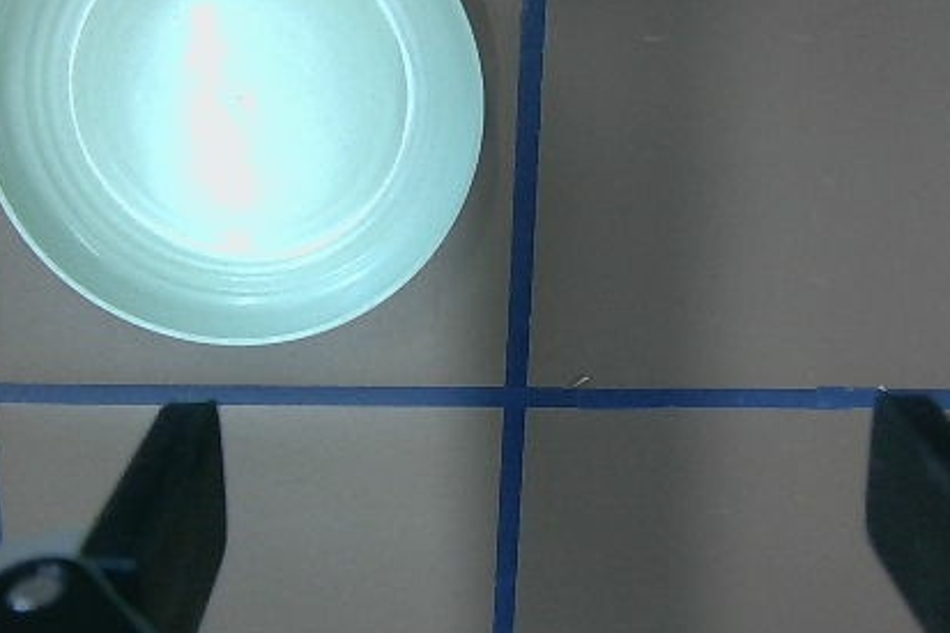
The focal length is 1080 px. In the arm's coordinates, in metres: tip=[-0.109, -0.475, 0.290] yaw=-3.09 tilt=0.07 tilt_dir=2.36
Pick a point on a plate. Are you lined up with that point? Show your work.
Plate: pixel (226, 93)
Spot straight below the gripper: (478, 82)
Offset right in the picture ~ -0.100 m
Offset up in the picture ~ -0.005 m
Picture right, in the arm's axes = (cos(yaw), sin(yaw)) = (cos(-3.09), sin(-3.09)) = (-0.999, -0.052)
Picture up, in the arm's axes = (-sin(yaw), cos(yaw)) = (0.052, -0.999)
Move = offset right * picture right + offset up * picture up = -0.100 * (-0.999, -0.052) + (-0.005) * (0.052, -0.999) = (0.100, 0.010) m
Goal = tip + move = (-0.109, -0.475) + (0.100, 0.010) = (-0.009, -0.465) m
Distance to move = sqrt(0.100**2 + 0.010**2) = 0.100 m
Lined up (within 0.02 m)? 0.100 >= 0.02, so no
